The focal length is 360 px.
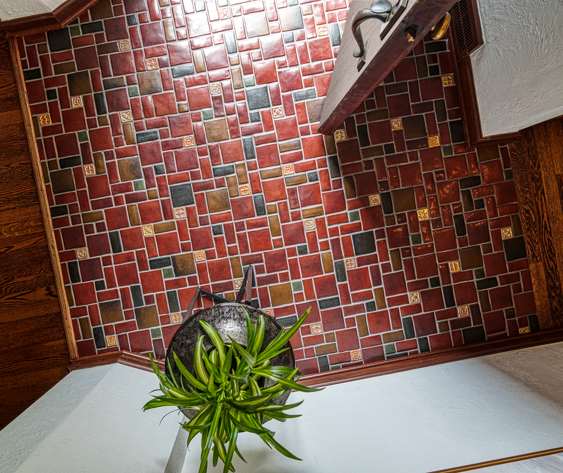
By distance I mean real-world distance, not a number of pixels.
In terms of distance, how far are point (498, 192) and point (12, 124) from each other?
10.5 ft

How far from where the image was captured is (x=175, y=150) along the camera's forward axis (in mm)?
2307

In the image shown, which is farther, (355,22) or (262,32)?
(262,32)

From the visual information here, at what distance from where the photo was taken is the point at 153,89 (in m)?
2.29

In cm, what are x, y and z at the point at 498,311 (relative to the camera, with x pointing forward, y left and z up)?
(237, -145, -50)

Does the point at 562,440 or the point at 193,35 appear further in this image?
the point at 193,35

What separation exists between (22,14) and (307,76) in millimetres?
1801

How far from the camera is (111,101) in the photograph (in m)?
2.29

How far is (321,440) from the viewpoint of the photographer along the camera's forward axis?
5.61 ft

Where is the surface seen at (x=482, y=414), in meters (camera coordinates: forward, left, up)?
(1.66, -0.94, -0.83)

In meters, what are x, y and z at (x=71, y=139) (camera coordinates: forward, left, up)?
(2.29, 1.36, 0.63)

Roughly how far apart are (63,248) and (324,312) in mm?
1754

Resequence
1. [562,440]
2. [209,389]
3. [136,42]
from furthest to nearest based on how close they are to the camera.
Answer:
1. [136,42]
2. [562,440]
3. [209,389]

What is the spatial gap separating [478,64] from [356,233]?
122 centimetres

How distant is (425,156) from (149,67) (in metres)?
1.88

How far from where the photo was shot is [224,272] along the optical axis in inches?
91.8

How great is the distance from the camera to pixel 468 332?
7.75 ft

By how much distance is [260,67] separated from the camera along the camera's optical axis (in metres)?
2.29

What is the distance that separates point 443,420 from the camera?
1681 millimetres

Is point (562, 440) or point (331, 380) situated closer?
point (562, 440)

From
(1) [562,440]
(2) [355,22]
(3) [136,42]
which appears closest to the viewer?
(2) [355,22]

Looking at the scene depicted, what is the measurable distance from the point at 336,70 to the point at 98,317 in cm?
208

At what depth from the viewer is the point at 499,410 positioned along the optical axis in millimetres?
1659
